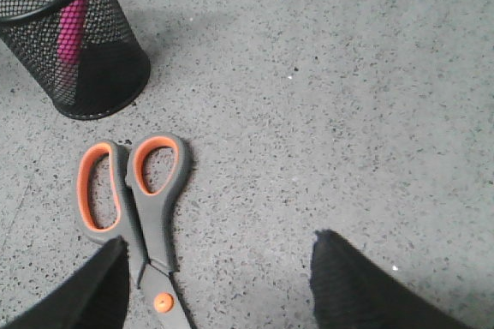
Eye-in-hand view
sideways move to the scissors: 1.8 inches left.
